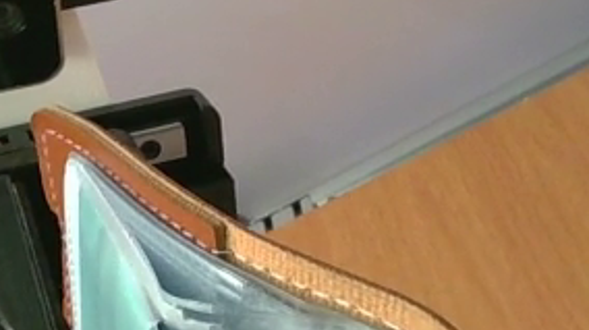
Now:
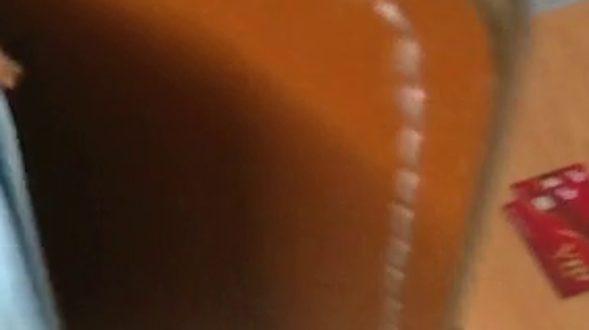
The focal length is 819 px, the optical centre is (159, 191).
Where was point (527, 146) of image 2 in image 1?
out of view
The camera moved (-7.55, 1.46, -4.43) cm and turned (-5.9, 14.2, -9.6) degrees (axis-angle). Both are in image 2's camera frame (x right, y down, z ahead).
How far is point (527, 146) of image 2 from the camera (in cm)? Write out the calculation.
In image 1: out of view, so can't triangulate
Depth ≈ 60.9 cm
